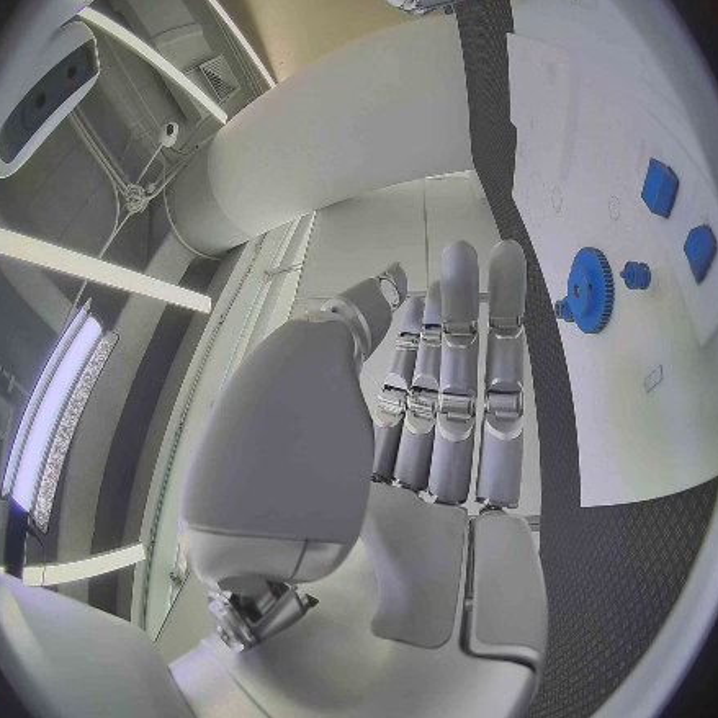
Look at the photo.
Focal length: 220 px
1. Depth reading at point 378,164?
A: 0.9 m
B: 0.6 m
A: 0.9 m
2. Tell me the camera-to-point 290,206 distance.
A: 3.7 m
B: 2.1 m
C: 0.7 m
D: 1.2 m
D: 1.2 m
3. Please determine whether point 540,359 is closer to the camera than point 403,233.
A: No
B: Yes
B: Yes
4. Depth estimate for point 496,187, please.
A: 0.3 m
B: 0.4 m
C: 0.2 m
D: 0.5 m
B: 0.4 m
